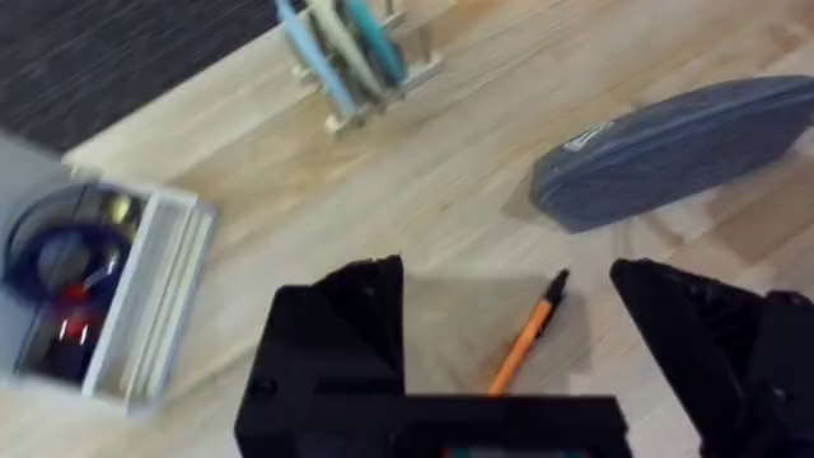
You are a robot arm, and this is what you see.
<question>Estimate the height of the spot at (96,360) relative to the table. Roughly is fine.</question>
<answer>Around 0.04 m</answer>
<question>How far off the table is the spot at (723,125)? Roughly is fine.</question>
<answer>Around 0.09 m</answer>
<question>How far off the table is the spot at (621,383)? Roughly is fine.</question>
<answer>Around 0.00 m</answer>
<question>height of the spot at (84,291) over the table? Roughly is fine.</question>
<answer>Around 0.04 m</answer>
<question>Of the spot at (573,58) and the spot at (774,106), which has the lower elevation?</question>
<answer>The spot at (573,58)</answer>
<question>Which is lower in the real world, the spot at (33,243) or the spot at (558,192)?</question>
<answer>The spot at (558,192)</answer>
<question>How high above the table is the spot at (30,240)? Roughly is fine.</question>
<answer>Around 0.08 m</answer>
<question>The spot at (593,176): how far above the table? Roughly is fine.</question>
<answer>Around 0.08 m</answer>
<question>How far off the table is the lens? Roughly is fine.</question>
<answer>Around 0.42 m</answer>
